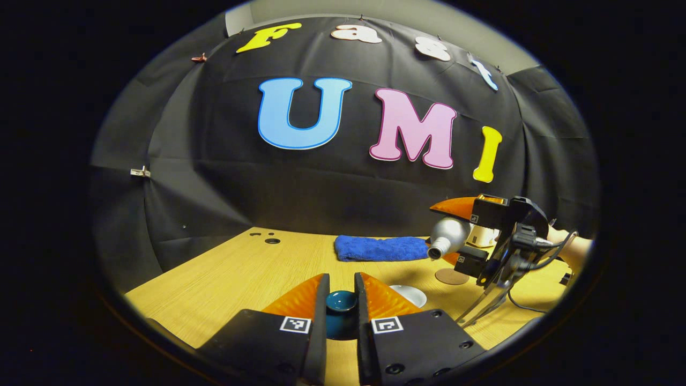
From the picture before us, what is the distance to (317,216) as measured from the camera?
62.2 centimetres

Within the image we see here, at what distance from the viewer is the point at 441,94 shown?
0.52 m

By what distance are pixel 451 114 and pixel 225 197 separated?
101.1 cm

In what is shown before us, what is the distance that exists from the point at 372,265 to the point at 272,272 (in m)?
0.26

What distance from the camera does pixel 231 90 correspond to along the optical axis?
43.2 centimetres

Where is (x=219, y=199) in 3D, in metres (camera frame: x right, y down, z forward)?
(-0.489, 0.019, 0.545)

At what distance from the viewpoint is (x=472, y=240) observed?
54.5cm

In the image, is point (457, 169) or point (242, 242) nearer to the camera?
point (242, 242)

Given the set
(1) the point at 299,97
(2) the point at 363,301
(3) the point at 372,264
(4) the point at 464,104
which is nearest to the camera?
(2) the point at 363,301

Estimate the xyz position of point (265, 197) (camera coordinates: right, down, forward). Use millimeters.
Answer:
(-288, 11, 583)

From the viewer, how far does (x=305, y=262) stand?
0.41 metres

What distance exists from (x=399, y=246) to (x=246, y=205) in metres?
0.58

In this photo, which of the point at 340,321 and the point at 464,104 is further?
the point at 464,104

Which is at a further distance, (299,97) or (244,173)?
(244,173)

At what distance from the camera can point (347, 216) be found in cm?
62.8

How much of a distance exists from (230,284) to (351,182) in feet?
1.65

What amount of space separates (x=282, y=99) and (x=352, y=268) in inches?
24.96

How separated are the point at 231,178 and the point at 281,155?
0.734 ft

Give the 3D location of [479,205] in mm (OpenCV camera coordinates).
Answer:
(191, 17, 180)

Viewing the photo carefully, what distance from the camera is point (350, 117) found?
0.53m

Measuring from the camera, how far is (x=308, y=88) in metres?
0.48

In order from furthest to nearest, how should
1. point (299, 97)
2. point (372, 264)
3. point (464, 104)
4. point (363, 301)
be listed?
point (464, 104) → point (299, 97) → point (372, 264) → point (363, 301)

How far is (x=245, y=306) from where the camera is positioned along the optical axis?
0.603 feet
